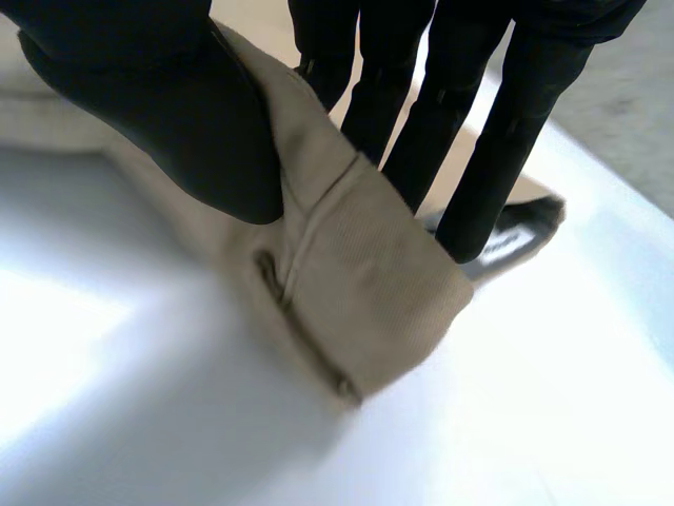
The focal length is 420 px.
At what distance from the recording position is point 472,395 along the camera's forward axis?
210mm

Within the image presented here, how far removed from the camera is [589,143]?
2.062 ft

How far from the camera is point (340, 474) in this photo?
0.157 metres

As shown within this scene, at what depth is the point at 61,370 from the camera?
0.462 feet

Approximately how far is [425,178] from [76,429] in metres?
0.140

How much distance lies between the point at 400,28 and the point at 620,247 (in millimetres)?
416

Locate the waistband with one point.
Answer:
[358,286]

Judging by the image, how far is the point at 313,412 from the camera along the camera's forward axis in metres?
0.168

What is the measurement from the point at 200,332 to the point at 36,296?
0.200ft

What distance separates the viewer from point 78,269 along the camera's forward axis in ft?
0.541

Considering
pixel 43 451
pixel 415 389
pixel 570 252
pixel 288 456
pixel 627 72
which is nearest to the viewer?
pixel 43 451

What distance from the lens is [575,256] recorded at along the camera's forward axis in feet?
1.189

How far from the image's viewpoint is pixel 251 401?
0.160m

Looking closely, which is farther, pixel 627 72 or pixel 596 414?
pixel 627 72

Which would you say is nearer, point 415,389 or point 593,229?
point 415,389

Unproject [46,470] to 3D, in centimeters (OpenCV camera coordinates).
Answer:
(-8.6, 6.7, 12.4)

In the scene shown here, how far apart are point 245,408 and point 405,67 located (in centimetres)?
13.3

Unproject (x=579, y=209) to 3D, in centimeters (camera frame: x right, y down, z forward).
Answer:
(26.6, -4.4, 44.5)
